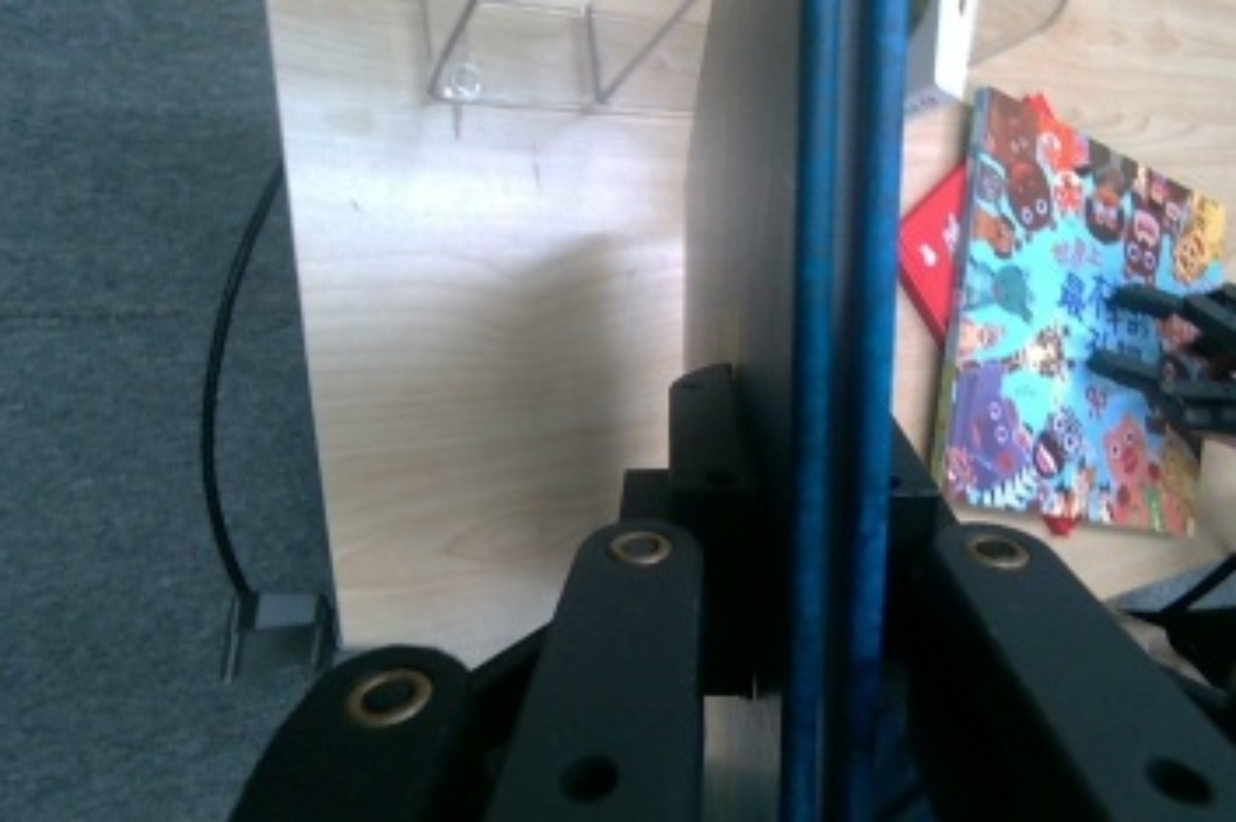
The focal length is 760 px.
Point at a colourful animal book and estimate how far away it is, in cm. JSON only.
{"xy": [1055, 445], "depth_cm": 49.6}
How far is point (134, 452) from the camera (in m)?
0.812
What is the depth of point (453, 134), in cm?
34.1
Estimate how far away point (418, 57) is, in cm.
33.4
